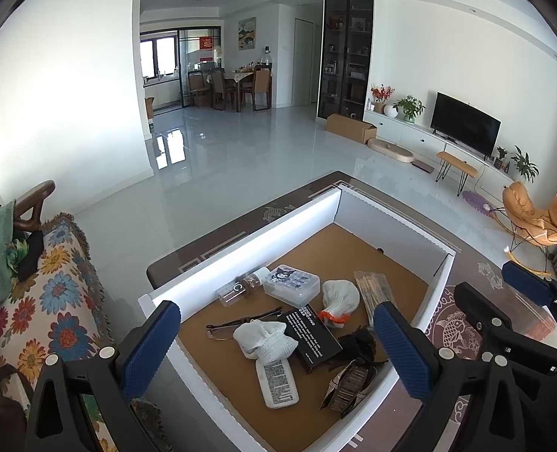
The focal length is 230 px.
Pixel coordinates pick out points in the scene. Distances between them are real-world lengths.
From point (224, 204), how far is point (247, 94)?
146.71 inches

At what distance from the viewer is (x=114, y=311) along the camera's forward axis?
87.1 cm

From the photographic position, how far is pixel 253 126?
320.5 centimetres

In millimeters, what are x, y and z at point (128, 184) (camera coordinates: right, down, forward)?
(-1353, -396, 1759)

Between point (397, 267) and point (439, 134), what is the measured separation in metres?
2.890

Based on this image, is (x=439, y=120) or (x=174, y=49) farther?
(x=174, y=49)

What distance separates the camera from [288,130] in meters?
3.075

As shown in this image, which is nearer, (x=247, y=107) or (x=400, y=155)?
(x=400, y=155)

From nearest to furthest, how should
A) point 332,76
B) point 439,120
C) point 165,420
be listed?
1. point 165,420
2. point 439,120
3. point 332,76

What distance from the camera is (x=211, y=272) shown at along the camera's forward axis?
360 mm

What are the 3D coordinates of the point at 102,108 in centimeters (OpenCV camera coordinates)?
(-138.0, -95.5, 126.4)

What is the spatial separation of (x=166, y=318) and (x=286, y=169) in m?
2.076

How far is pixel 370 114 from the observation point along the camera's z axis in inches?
111.61

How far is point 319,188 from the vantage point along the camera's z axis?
2.416 ft

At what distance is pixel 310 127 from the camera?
10.710 ft

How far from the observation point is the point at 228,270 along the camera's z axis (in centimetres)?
38.9

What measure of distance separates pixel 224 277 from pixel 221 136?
2.802 m

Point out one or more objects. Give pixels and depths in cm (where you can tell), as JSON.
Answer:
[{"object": "glossy white floor", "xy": [262, 146], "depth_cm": 254.0}, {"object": "black booklet", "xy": [312, 334], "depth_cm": 32.9}, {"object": "clear bottle", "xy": [243, 288]}, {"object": "white shallow box", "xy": [244, 242], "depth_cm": 39.3}, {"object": "white tube", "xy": [277, 384], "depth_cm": 28.0}, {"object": "black hair clip", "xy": [352, 382], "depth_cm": 25.0}]
